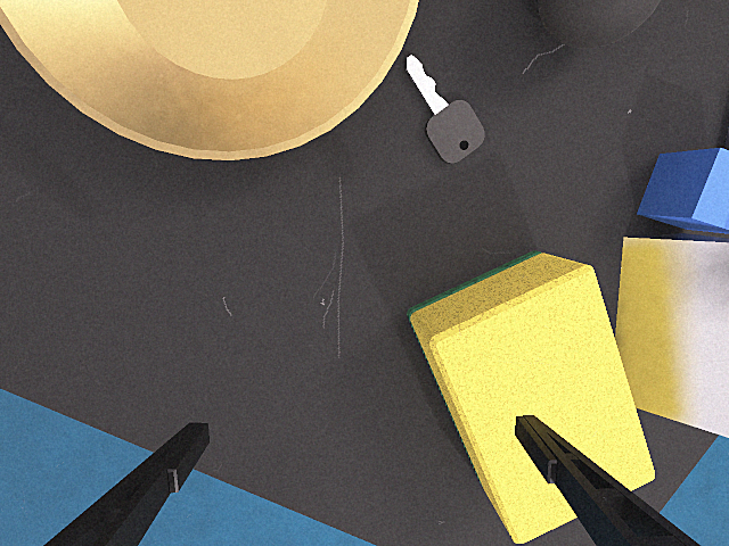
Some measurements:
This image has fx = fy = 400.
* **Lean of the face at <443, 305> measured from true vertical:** 1°
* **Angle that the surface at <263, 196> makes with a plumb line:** 90°
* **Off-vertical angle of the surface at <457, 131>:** 90°
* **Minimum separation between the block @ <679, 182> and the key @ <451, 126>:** 3.3 inches
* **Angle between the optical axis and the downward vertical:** 14°
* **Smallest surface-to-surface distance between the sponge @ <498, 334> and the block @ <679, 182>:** 2.0 inches
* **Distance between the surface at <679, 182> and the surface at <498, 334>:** 4.2 inches
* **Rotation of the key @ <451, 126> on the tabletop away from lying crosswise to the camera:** 54°
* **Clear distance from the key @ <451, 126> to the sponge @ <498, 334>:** 2.0 inches
